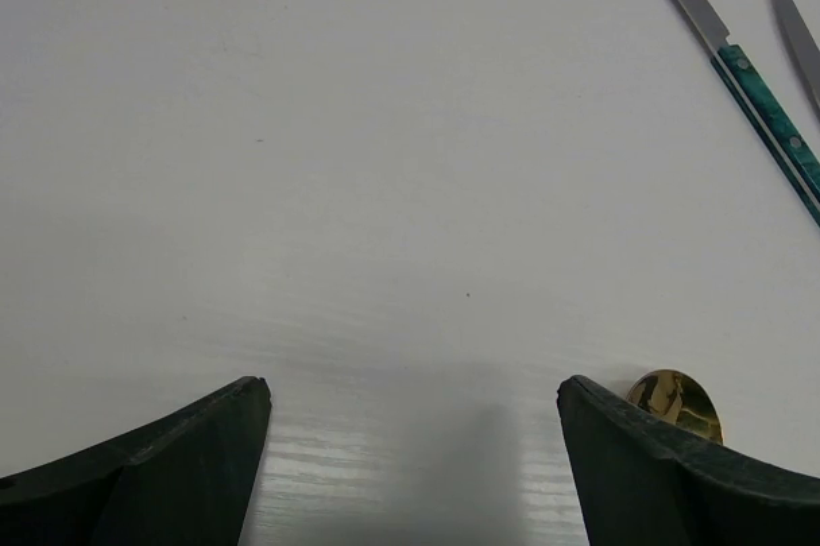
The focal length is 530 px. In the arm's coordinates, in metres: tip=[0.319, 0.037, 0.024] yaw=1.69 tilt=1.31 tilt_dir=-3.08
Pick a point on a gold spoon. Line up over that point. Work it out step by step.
Gold spoon: pixel (673, 405)
Spot straight below the gripper: (407, 401)
Error right in the image ~ 0.077 m
Error up in the image ~ -0.003 m
Image right, in the arm's axes = (cos(yaw), sin(yaw)) = (cos(1.69), sin(1.69)) = (-0.119, 0.993)
Image up, in the arm's axes = (-sin(yaw), cos(yaw)) = (-0.993, -0.119)
Move = error right * image right + error up * image up = 0.077 * (-0.119, 0.993) + (-0.003) * (-0.993, -0.119) = (-0.006, 0.077) m
Goal = tip + move = (0.319, 0.037) + (-0.006, 0.077) = (0.313, 0.114) m
Distance to move = sqrt((-0.006)**2 + 0.077**2) = 0.077 m
Already lined up (within 0.02 m)? 0.077 >= 0.02, so no
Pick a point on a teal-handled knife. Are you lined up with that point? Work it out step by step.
Teal-handled knife: pixel (789, 142)
Spot straight below the gripper: (407, 401)
Error right in the image ~ 0.168 m
Error up in the image ~ 0.124 m
Image right, in the arm's axes = (cos(yaw), sin(yaw)) = (cos(1.69), sin(1.69)) = (-0.119, 0.993)
Image up, in the arm's axes = (-sin(yaw), cos(yaw)) = (-0.993, -0.119)
Move = error right * image right + error up * image up = 0.168 * (-0.119, 0.993) + 0.124 * (-0.993, -0.119) = (-0.143, 0.152) m
Goal = tip + move = (0.319, 0.037) + (-0.143, 0.152) = (0.176, 0.189) m
Distance to move = sqrt((-0.143)**2 + 0.152**2) = 0.209 m
Lined up (within 0.02 m)? 0.209 >= 0.02, so no
